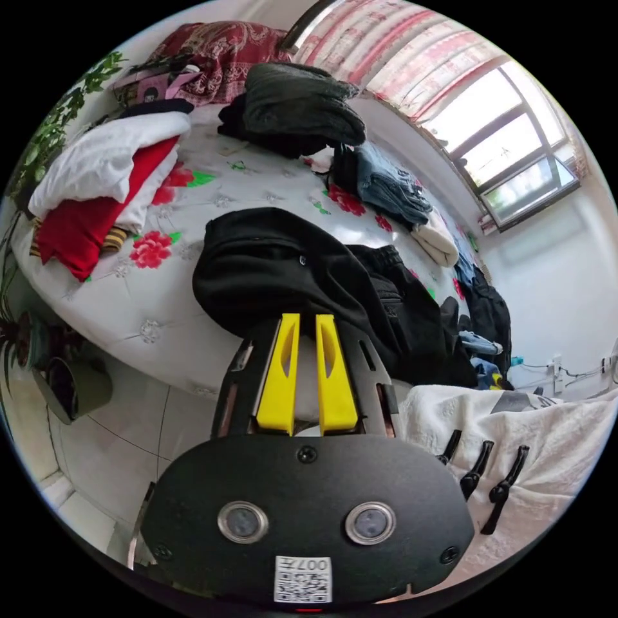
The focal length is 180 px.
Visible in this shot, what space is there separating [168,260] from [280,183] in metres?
0.37

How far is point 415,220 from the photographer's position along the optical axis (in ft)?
2.05

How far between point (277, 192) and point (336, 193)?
0.760ft

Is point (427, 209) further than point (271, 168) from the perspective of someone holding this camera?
Yes

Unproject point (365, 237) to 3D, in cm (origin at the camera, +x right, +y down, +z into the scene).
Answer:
(17.5, -24.4, 53.2)

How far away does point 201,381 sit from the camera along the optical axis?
0.795 ft

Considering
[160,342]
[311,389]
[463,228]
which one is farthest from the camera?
[463,228]

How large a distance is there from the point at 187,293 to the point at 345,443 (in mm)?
316

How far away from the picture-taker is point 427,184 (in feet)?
4.81

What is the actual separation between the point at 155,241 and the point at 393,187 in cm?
73.5

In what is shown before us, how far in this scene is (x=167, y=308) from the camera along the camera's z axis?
23.9 cm

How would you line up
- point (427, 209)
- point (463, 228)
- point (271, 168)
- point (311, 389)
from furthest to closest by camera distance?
1. point (463, 228)
2. point (427, 209)
3. point (271, 168)
4. point (311, 389)

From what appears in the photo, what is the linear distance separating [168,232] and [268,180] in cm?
30.6

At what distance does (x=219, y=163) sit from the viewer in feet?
1.18

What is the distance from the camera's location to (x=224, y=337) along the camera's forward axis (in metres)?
0.27

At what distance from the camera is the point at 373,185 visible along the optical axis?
0.52m

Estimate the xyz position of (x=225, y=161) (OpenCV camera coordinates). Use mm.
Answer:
(-245, -436, 372)

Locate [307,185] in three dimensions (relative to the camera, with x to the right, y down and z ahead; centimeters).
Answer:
(-1.2, -40.6, 48.8)

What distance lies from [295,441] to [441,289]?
91.0 centimetres

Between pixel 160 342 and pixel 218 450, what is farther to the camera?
pixel 160 342

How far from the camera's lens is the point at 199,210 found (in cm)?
30.8

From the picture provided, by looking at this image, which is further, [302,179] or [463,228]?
[463,228]

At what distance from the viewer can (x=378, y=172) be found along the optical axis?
0.46 meters
